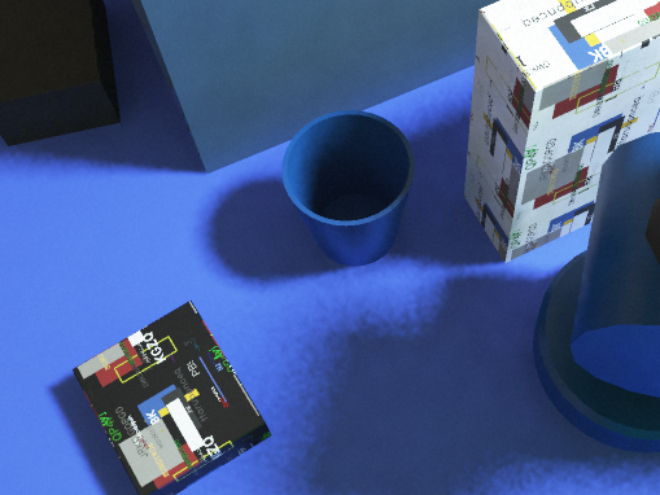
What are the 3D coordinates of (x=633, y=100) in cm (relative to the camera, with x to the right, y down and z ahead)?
(15.5, -7.5, 52.1)

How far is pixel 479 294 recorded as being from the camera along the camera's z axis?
629mm

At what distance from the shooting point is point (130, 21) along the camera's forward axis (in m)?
0.744

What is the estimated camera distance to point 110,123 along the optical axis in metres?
0.704

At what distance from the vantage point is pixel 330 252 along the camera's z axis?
62.8 cm

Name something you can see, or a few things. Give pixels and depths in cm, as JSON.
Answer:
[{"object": "box", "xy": [44, 53], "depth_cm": 67.4}]

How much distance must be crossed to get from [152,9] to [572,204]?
265 millimetres

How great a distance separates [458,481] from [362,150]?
20.6 centimetres

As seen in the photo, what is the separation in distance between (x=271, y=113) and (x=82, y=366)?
19.8 cm

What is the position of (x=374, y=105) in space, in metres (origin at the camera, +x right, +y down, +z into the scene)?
(0.030, -0.097, 0.695)

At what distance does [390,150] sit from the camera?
1.998ft

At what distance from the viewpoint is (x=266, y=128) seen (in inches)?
26.23

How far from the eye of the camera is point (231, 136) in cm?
65.7

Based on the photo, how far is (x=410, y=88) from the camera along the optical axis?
0.696m
